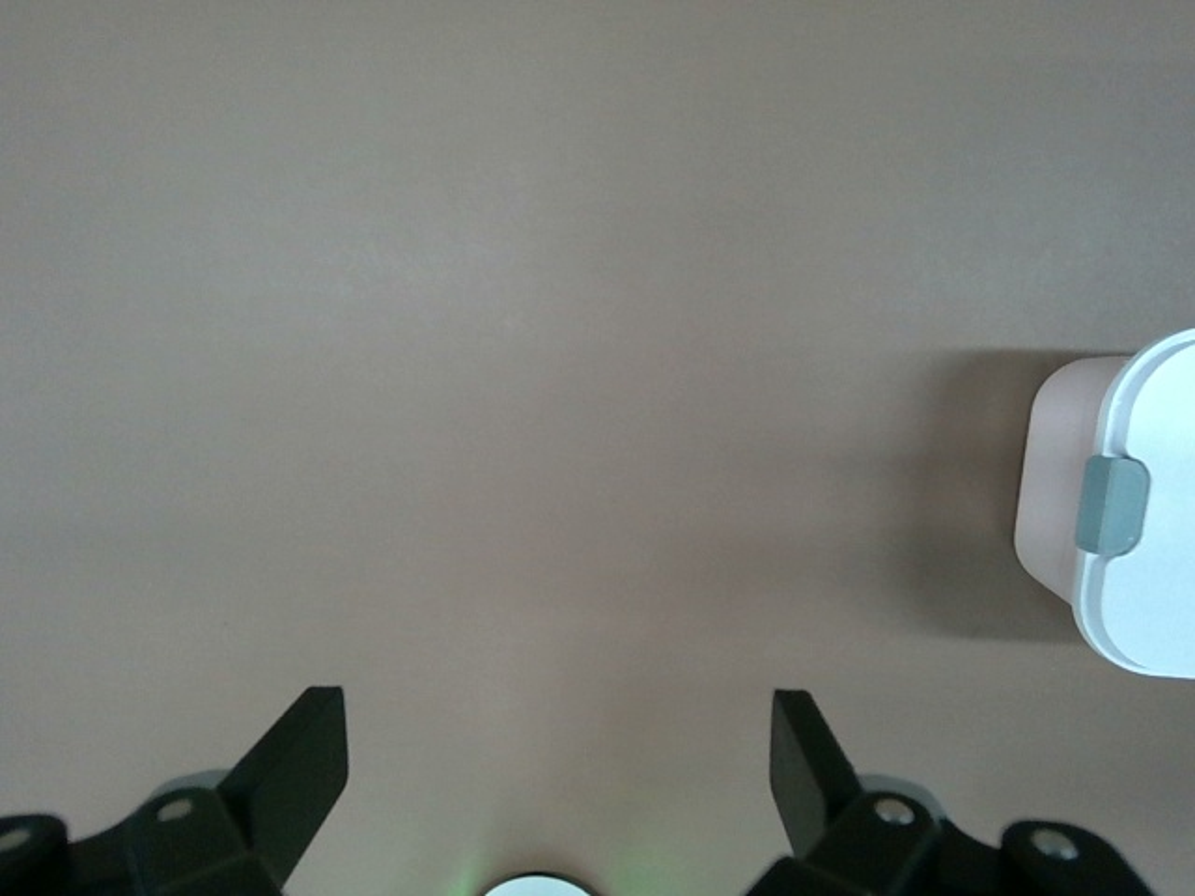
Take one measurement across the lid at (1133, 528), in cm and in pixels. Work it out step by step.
Real size ≈ 21.1 cm
Opposite edges: (1133, 359), (1133, 669)
Size in pixels = 669 - 359 = 310 px
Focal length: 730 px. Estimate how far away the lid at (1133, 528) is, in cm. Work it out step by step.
Depth = focal length · real size / size in pixels = 730 · 21.1 / 310 = 49.7 cm
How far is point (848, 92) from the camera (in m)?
0.58
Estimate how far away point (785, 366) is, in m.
0.62
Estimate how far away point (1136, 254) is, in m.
0.59
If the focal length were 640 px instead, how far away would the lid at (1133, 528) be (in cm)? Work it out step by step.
Depth = focal length · real size / size in pixels = 640 · 21.1 / 310 = 43.6 cm
